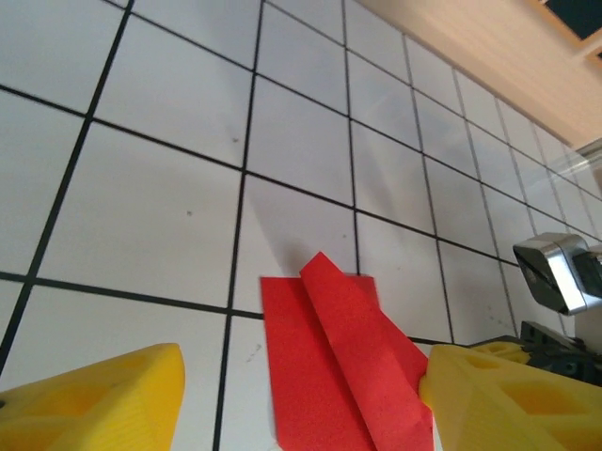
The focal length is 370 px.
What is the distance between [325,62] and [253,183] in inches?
7.06

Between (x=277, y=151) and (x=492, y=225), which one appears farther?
(x=492, y=225)

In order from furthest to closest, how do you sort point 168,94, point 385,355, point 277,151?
point 277,151 > point 168,94 > point 385,355

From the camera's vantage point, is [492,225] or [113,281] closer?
[113,281]

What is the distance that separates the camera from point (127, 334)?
0.606 ft

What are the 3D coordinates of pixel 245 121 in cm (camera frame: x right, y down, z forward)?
(-4.1, -8.0, 28.1)

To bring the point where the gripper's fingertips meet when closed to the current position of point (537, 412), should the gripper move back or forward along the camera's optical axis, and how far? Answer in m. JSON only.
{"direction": "back", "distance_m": 0.024}

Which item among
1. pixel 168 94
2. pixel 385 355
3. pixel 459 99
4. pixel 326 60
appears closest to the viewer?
pixel 385 355

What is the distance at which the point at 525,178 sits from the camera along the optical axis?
0.520 meters

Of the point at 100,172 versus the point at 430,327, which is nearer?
the point at 100,172

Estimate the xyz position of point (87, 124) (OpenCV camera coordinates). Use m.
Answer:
(-0.124, -0.060, 0.215)

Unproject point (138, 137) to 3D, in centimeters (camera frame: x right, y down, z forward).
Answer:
(-10.0, -5.6, 23.0)

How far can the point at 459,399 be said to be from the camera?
0.078 metres

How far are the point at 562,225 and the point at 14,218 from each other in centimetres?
62.3

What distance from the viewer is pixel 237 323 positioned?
0.714ft

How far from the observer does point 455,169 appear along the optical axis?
42.4cm

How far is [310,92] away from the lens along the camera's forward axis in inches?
13.26

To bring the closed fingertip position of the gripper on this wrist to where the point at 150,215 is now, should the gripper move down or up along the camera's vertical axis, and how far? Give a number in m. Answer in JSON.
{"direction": "up", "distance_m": 0.041}

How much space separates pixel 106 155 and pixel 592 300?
0.280 metres

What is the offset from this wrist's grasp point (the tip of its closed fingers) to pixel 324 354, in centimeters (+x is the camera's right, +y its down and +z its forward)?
(1.5, 4.8, 14.6)

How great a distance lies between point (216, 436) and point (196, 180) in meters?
0.148

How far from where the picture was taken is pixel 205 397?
0.632 ft

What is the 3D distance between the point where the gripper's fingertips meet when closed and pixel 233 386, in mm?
127

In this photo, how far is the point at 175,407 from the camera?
0.295ft

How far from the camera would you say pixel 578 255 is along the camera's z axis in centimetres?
19.7

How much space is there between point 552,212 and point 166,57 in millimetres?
536

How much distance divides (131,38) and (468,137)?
0.400m
